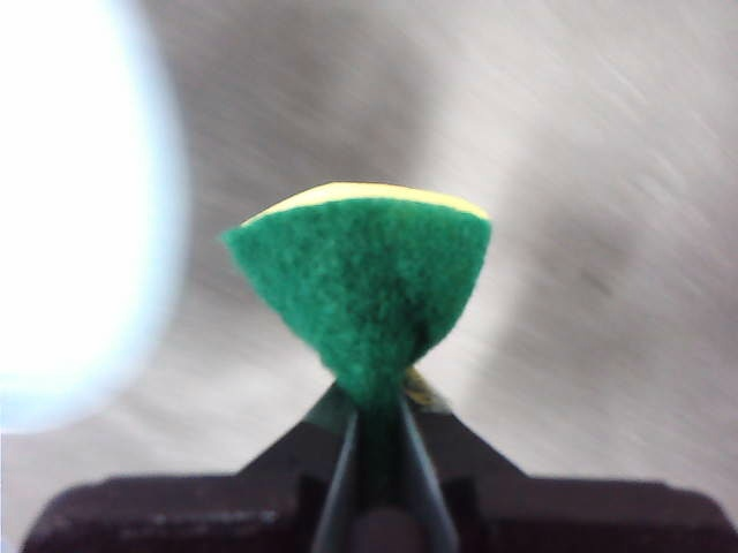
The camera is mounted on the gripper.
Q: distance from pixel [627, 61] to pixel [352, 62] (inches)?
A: roughly 5.3 in
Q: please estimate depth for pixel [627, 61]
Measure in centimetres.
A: I'd say 24.0 cm.
